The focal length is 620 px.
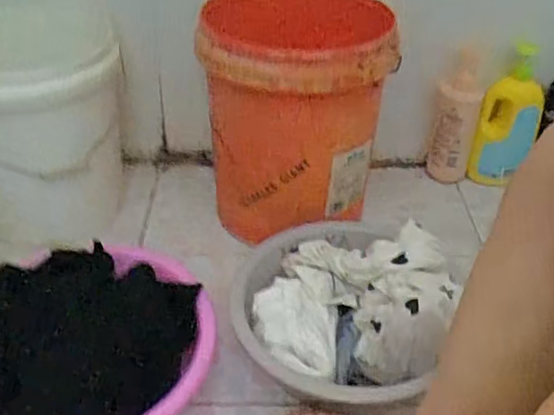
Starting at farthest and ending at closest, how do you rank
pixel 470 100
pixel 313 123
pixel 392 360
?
pixel 470 100 > pixel 313 123 > pixel 392 360

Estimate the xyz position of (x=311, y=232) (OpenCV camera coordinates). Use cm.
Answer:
(5.0, 3.8, 91.9)

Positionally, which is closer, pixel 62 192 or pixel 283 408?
pixel 283 408

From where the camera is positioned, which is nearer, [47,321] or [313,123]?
[47,321]

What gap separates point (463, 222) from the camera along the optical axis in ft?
3.985

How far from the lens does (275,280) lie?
843 mm

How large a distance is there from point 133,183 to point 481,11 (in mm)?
666

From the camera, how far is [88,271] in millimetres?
809

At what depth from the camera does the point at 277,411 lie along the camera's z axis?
31.65 inches

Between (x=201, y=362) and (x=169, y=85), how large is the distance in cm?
51.0

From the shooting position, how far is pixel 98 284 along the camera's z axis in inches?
31.72

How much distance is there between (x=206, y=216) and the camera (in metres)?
1.136

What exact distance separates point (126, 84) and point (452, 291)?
0.643 meters

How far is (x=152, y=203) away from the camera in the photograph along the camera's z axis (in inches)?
43.69

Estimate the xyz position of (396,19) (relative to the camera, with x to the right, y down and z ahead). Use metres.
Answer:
(0.172, -0.270, 0.881)

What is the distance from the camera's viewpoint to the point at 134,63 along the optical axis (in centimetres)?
100.3

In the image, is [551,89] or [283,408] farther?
[551,89]

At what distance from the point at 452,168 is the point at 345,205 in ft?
0.909

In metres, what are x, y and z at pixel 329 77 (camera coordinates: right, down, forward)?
(0.073, -0.180, 0.855)

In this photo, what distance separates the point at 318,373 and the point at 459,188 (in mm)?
585

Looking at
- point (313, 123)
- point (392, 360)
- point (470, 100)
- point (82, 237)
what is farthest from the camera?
point (470, 100)

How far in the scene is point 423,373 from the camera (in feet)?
2.379

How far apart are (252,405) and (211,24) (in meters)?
0.498
